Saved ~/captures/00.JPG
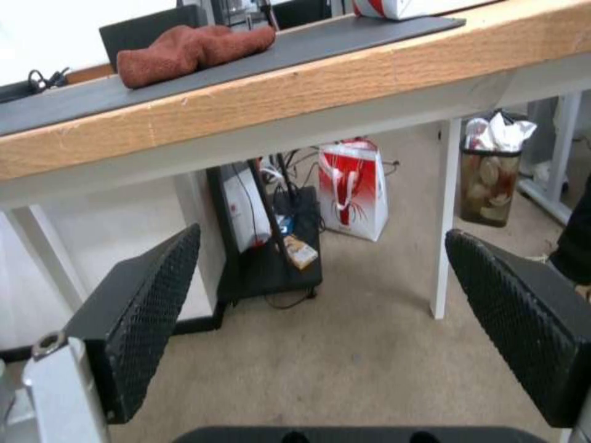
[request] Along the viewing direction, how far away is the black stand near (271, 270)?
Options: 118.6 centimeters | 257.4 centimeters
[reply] 118.6 centimeters
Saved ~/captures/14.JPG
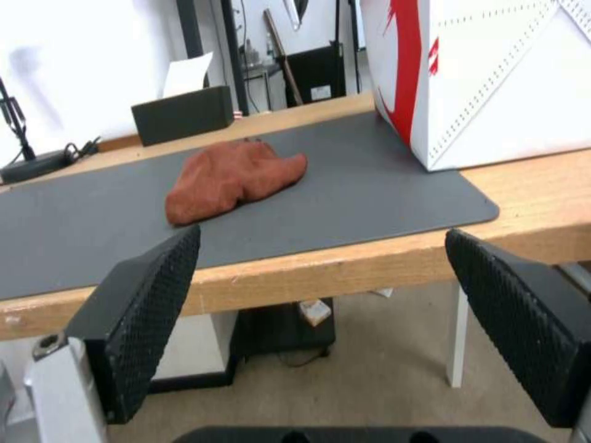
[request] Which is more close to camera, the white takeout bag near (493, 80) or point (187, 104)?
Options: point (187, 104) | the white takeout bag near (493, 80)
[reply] the white takeout bag near (493, 80)
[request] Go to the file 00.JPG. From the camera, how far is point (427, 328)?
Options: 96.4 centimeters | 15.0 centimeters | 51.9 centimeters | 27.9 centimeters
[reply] 96.4 centimeters
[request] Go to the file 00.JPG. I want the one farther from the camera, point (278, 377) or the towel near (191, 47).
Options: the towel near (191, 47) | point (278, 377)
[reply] point (278, 377)
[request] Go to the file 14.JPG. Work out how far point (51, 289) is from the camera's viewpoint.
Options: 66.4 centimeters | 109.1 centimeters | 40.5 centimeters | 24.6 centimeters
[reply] 24.6 centimeters
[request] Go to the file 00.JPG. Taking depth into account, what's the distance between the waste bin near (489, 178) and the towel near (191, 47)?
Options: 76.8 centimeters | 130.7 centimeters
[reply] 130.7 centimeters
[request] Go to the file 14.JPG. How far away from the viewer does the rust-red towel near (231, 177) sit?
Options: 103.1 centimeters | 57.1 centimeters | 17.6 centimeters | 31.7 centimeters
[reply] 31.7 centimeters
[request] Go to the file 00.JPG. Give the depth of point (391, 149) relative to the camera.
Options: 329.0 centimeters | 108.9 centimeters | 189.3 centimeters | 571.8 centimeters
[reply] 189.3 centimeters
